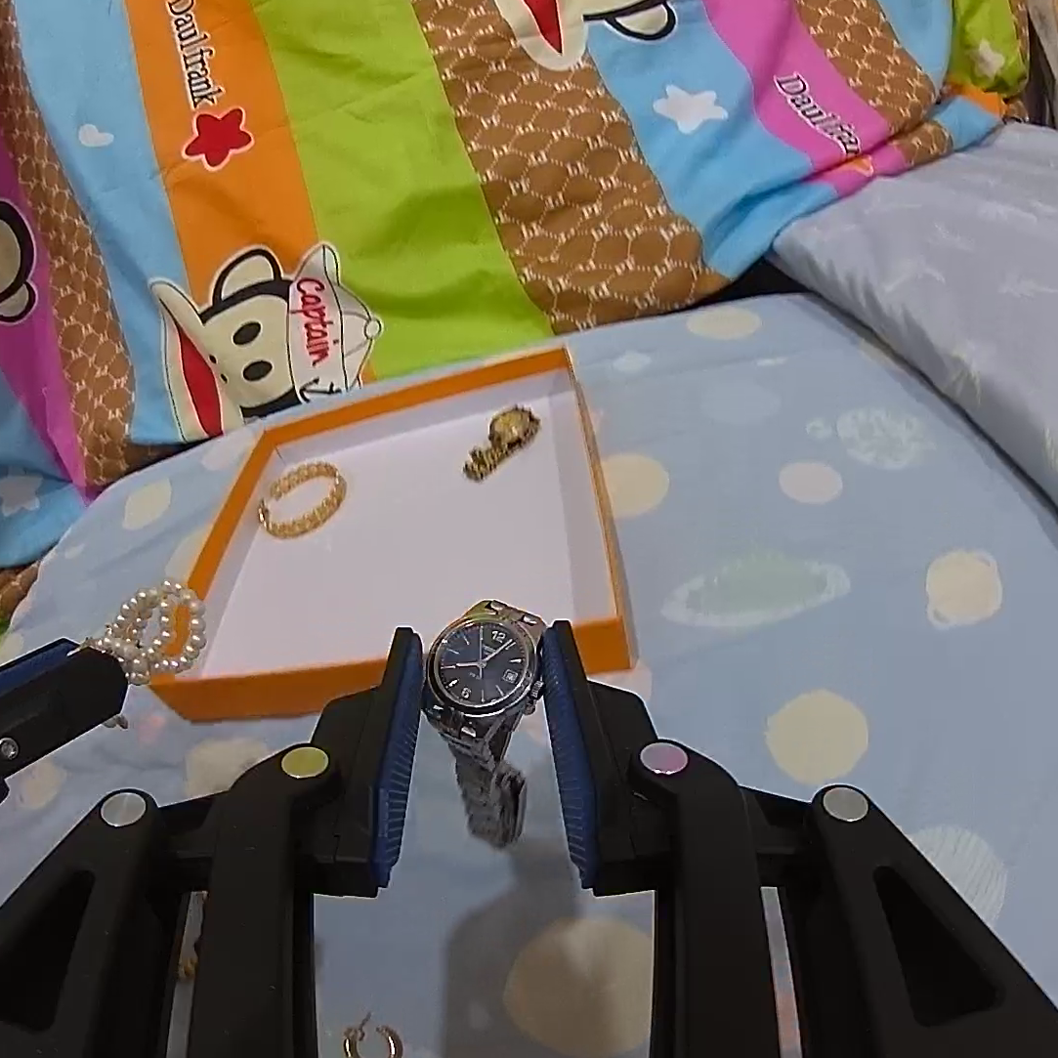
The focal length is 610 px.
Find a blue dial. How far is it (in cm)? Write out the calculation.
Pixel: (482, 658)
Edge pixels: (434, 663), (527, 667)
Apparent size = √((527 - 434)² + (667 - 663)²) = 93 px
Physical size ≈ 1.9 cm
Distance from the camera = focal length · physical size / apparent size = 610 · 1.9 / 93 = 12.5 cm
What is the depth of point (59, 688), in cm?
11.5
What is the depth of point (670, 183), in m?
0.43
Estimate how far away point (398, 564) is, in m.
0.30
